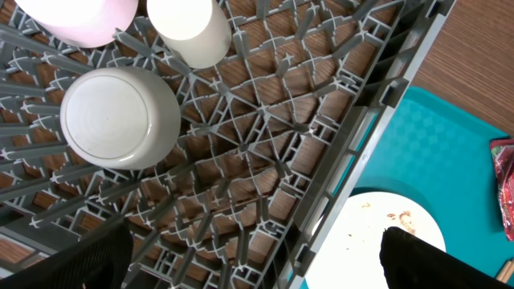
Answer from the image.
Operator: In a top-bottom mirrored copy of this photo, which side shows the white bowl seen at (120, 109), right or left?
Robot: left
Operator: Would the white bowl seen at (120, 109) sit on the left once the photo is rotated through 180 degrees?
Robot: no
